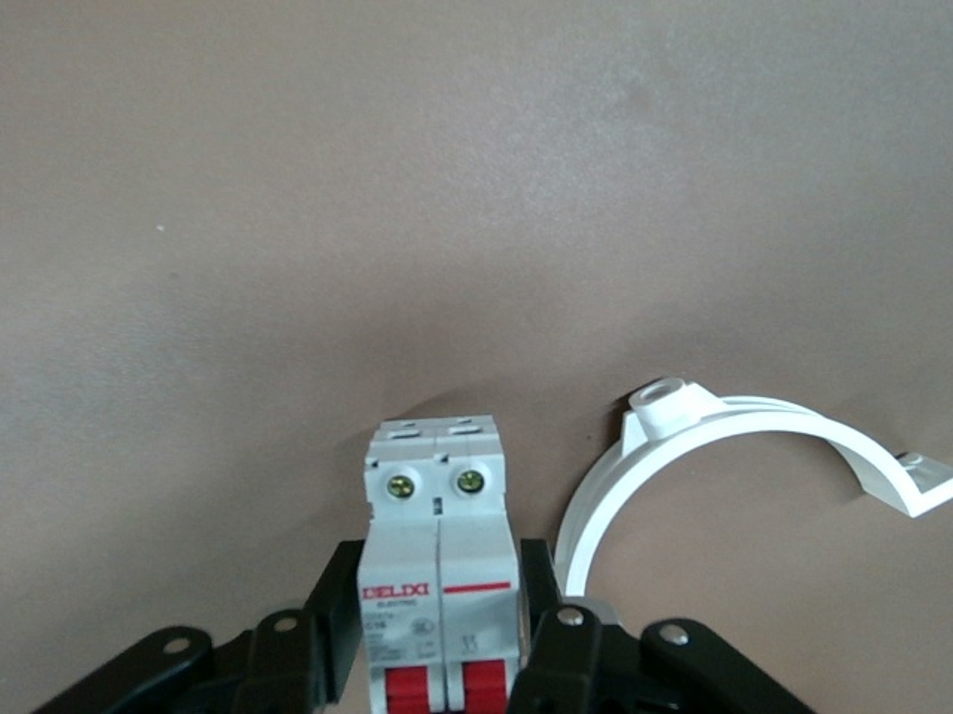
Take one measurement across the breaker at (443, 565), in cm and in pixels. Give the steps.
Physical span ≈ 3.5 cm
Edges: (361, 565), (517, 565)
Apparent span = 517 - 361 = 156 px
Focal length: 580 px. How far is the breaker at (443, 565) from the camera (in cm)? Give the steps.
Depth = focal length * physical span / apparent span = 580 * 3.5 / 156 = 13.0 cm
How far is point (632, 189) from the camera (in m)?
0.17
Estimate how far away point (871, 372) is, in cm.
19.0
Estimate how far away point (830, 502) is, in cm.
19.9
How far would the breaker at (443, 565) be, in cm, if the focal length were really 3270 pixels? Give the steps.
Depth = focal length * physical span / apparent span = 3270 * 3.5 / 156 = 73.4 cm
